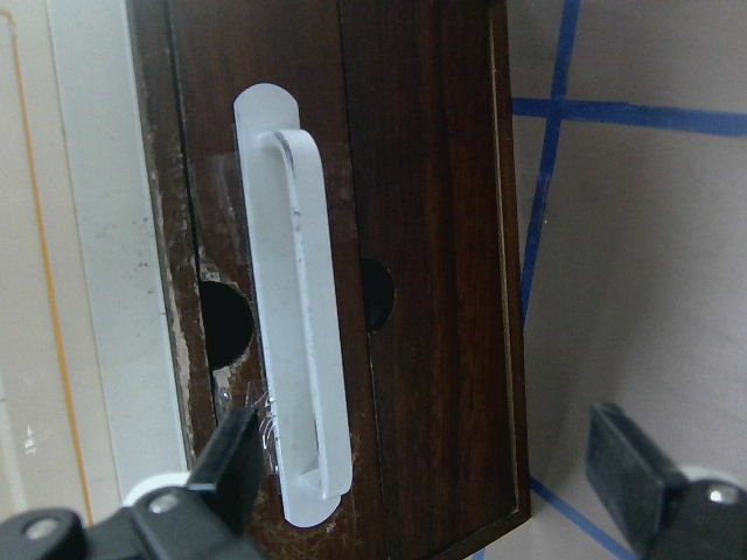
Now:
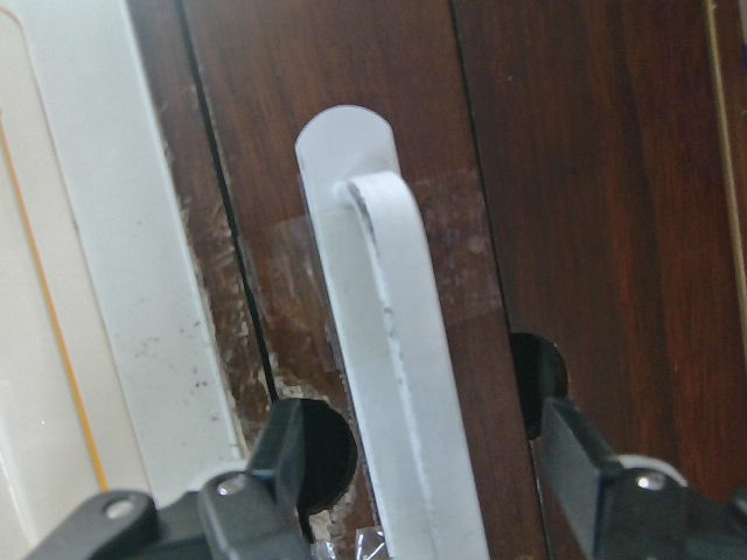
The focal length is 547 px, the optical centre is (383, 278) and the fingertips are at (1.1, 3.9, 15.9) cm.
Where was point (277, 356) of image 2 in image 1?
[204, 249]
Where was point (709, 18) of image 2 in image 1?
[492, 76]
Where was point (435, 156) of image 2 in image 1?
[323, 131]
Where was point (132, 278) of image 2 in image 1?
[102, 177]
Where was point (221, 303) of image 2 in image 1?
[169, 204]
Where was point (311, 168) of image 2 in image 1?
[243, 120]
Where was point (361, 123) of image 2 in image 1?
[279, 96]
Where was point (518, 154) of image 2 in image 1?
[375, 139]
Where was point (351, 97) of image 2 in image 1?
[273, 79]
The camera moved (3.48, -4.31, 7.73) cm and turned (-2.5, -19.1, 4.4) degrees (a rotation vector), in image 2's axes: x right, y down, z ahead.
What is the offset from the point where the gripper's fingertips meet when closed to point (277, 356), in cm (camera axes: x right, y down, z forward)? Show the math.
Same point in image 1: (204, 249)
Lens distortion: small
With the camera's turn undone = (204, 249) rotated by (2.5, 19.1, -4.4) degrees = (390, 233)
Shift in y = 233 - 356 = -123 px
Pixels from centre = 233 - 278 = -45 px
Depth = (focal length · move down - pixels from centre · move ahead) / shift = (547 · (-4.31) - (-45) · 7.73) / (-123) = (-2357.57 - (-347.85)) / (-123) = -2009.72 / (-123) = 16.3 cm
Right of the camera = (x - centre x) · depth / focal length = (277 - 383) · 16.3 / 547 = -3.2 cm
Down from the camera = (y - centre y) · depth / focal length = (356 - 278) · 16.3 / 547 = 2.3 cm
Offset = (right, down, depth) - fingertips = (-3.2, 2.3, 16.3) - (1.1, 3.9, 15.9) = (-4.3, -1.6, 0.4) cm
Would closing now pinch that exact spot? maybe
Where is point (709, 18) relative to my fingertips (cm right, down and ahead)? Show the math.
Same point in image 1: (492, 76)
Lens distortion: small
With the camera's turn undone = (492, 76) rotated by (2.5, 19.1, -4.4) degrees = (687, 3)
Shift in x = 687 - 709 = -22 px
Pixels from centre = 687 - 383 = 304 px
Depth = (focal length · move right - pixels from centre · move ahead) / shift = (547 · 3.48 - 304 · 7.73) / (-22) = (1903.56 - 2349.92) / (-22) = -446.36 / (-22) = 20.3 cm
Right of the camera = (x - centre x) · depth / focal length = (709 - 383) · 20.3 / 547 = 12.1 cm
Down from the camera = (y - centre y) · depth / focal length = (18 - 278) · 20.3 / 547 = -9.6 cm
Offset = (right, down, depth) - fingertips = (12.1, -9.6, 20.3) - (1.1, 3.9, 15.9) = (11.0, -13.5, 4.4) cm
Would closing now pinch that exact spot? no
